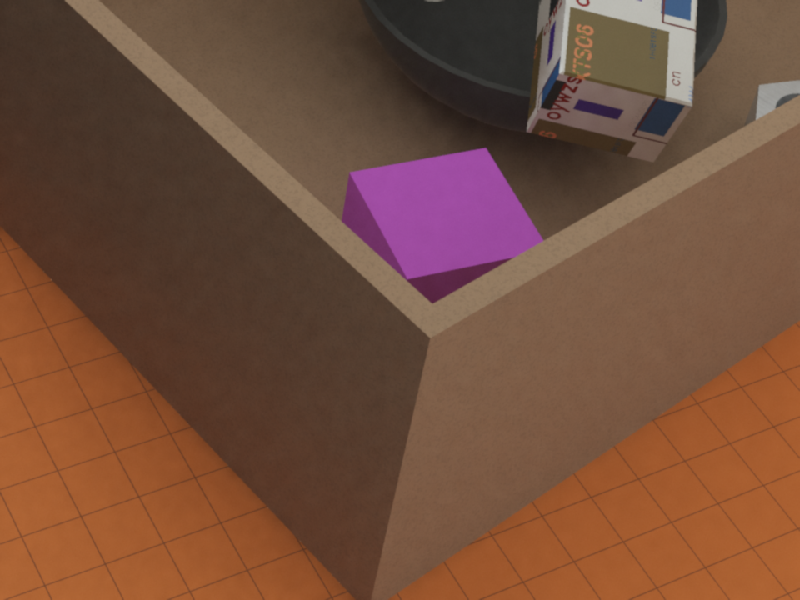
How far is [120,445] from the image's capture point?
1.783 ft

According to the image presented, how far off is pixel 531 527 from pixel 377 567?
0.217 feet

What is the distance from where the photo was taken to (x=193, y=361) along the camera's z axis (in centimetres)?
53.0

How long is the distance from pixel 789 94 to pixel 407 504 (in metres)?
0.272

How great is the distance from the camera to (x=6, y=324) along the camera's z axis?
1.871 ft

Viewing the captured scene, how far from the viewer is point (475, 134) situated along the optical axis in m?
0.660

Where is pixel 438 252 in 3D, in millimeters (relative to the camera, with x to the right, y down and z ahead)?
(12, -14, 545)

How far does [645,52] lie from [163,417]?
19.6cm

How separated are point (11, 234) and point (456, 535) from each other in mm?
187

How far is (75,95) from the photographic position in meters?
0.515

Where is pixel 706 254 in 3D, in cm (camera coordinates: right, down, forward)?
(9.0, -1.3, 51.8)

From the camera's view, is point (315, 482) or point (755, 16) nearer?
point (315, 482)

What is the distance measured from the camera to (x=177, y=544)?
20.53 inches

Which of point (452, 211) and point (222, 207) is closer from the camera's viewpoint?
point (222, 207)

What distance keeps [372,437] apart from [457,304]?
5.3cm

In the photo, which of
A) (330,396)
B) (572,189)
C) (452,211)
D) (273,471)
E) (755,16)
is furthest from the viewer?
(755,16)

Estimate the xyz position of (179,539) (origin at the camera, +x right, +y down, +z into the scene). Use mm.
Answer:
(-65, 71, 523)

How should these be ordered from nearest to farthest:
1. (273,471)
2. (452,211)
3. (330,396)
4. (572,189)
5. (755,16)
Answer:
(330,396) < (273,471) < (452,211) < (572,189) < (755,16)

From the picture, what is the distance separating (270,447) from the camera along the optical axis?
0.516 meters

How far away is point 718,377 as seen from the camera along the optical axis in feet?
1.962

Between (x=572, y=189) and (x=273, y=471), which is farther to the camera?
(x=572, y=189)

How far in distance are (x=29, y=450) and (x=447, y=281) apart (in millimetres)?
137

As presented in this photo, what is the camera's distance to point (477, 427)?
48.2 cm
